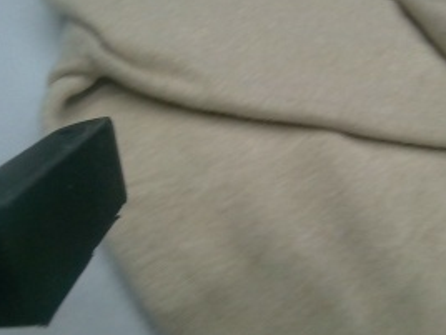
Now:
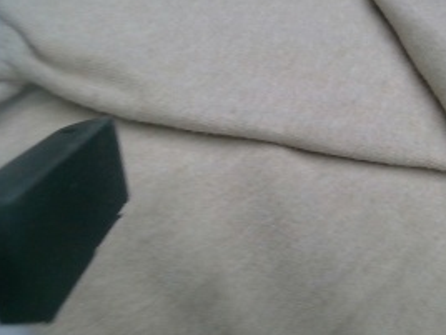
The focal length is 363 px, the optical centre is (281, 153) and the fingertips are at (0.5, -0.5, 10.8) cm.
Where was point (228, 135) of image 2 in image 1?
[286, 122]
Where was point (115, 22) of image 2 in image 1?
[173, 25]
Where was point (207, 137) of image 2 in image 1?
[267, 124]
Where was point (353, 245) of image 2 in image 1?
[411, 217]
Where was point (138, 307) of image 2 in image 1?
[224, 267]
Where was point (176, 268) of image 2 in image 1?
[255, 233]
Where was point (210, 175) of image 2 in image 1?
[273, 156]
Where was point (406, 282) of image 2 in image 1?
out of view
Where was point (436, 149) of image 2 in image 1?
out of view
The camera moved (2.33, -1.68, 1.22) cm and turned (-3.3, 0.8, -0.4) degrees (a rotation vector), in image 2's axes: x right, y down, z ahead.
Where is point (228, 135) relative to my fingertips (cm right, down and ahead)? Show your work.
Same point in image 1: (286, 122)
Lens distortion: small
Corrected for the turn = (286, 122) rotated by (3.3, -0.8, 0.4) degrees = (281, 101)
Parallax in x = 281 − 228 = 53 px
Pixels from centre = 281 − 281 = 0 px
Depth = (focal length × move right − pixels from centre × move ahead) / parallax = (363 × 2.33 − 0 × 1.22) / 53 = (845.79 − 0) / 53 = 845.79 / 53 = 16.0 cm
Right of the camera = (x − centre x) × depth / focal length = (228 − 281) × 16.0 / 363 = -2.3 cm
Down from the camera = (y − centre y) × depth / focal length = (135 − 153) × 16.0 / 363 = -0.8 cm
Offset = (right, down, depth) − fingertips = (-2.3, -0.8, 16.0) − (0.5, -0.5, 10.8) = (-2.8, -0.3, 5.2) cm
Between the fingers? no
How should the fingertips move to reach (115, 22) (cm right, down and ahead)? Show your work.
Same point in image 1: (173, 25)
Lens distortion: small
Corrected for the turn = (173, 25) rotated by (3.3, -0.8, 0.4) degrees = (166, 0)
Parallax in x = 166 − 115 = 51 px
Pixels from centre = 166 − 281 = -115 px
Depth = (focal length × move right − pixels from centre × move ahead) / parallax = (363 × 2.33 − (-115) × 1.22) / 51 = (845.79 − (-140.3)) / 51 = 986.09 / 51 = 19.3 cm
Right of the camera = (x − centre x) × depth / focal length = (115 − 281) × 19.3 / 363 = -8.8 cm
Down from the camera = (y − centre y) × depth / focal length = (22 − 153) × 19.3 / 363 = -7.0 cm
Offset = (right, down, depth) − fingertips = (-8.8, -7.0, 19.3) − (0.5, -0.5, 10.8) = (-9.3, -6.5, 8.5) cm
Between the fingers? no
